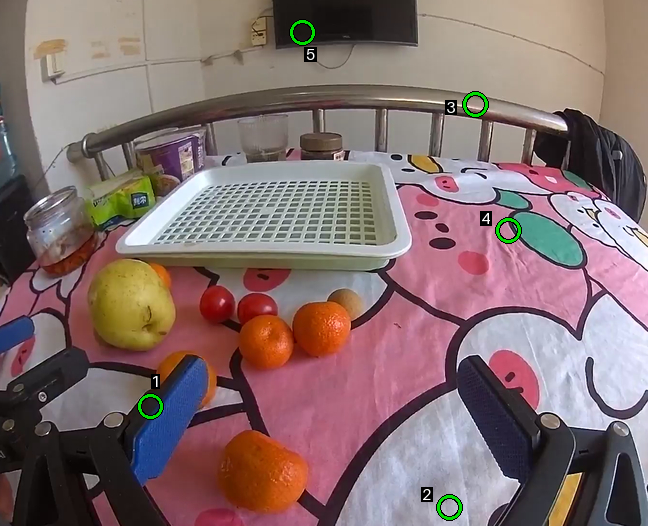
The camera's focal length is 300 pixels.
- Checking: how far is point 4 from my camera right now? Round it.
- 33cm.
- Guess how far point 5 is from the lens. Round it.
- 120cm.
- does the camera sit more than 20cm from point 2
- No.
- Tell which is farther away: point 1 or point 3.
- Point 3.
